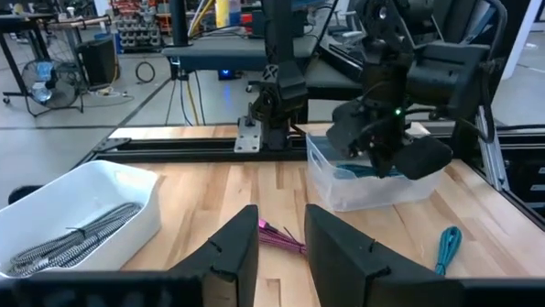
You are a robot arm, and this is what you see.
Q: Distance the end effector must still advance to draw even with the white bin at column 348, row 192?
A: The along-axis distance from the fingertips to the white bin at column 348, row 192 works out to 30.3 centimetres.
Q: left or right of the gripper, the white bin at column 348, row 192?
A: In the photo, the white bin at column 348, row 192 is found to the right of the gripper.
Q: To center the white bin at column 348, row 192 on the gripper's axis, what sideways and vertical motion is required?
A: Aligning the claw with the white bin at column 348, row 192 in the gripper's own frame takes 12.8 centimetres right and 13.5 centimetres down.
